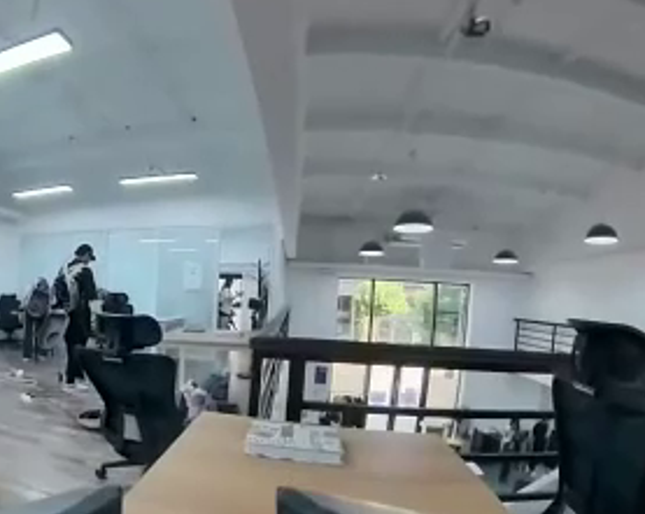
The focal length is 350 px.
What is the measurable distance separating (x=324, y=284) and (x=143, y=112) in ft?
16.079

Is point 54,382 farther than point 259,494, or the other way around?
point 54,382

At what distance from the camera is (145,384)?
1.347 m

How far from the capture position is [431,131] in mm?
4901

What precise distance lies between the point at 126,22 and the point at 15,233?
4.730 meters

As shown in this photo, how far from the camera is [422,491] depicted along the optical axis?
2.319 ft

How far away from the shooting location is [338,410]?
1.242m

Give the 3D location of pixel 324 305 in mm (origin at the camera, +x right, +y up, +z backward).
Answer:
(71, -1022, -7606)

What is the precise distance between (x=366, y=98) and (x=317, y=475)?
4.461 meters

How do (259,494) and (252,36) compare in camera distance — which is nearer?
(259,494)

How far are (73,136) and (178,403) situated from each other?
482.0 cm

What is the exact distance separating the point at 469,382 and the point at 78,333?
7794mm

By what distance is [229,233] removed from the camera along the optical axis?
5.652 metres

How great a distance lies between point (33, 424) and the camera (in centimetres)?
198.0

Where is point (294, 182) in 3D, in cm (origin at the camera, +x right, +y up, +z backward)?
(-22.4, 64.4, -311.1)

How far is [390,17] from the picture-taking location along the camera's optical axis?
317.3cm

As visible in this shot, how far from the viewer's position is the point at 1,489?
1.115m

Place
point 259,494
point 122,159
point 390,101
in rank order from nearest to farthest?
point 259,494 < point 390,101 < point 122,159

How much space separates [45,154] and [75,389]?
12.899 feet

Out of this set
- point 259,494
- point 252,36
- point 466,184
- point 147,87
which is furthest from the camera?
point 466,184

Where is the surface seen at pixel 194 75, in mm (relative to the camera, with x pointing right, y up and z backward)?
(-1284, 2074, -3643)

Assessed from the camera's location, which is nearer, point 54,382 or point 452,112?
point 54,382

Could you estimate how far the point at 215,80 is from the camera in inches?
149.02
